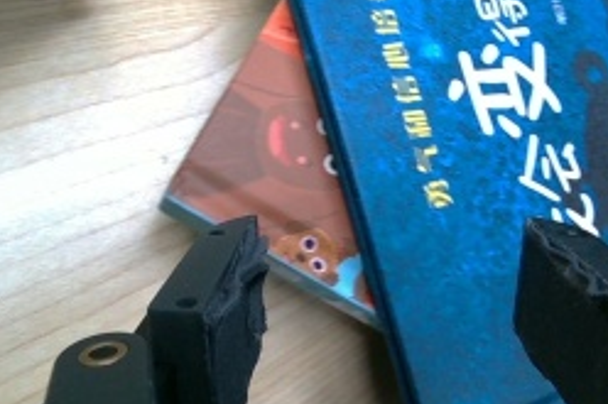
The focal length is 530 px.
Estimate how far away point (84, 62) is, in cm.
13.1
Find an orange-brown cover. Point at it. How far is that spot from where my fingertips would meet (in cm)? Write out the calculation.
Where the fingertips would meet: pixel (385, 259), depth ≈ 11.2 cm
Orange-brown cover: pixel (266, 165), depth ≈ 12.4 cm
Forward = object depth - fingertip depth = 12.4 - 11.2 = 1.2 cm
Right of the fingertips ≈ -2.7 cm
Down from the fingertips ≈ -2.2 cm
Distance = sqrt(forward^2 + right^2 + down^2) = sqrt(1.2^2 + (-2.7)^2 + (-2.2)^2) = 3.7 cm
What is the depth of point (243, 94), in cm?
12.5
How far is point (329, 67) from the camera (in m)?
0.13
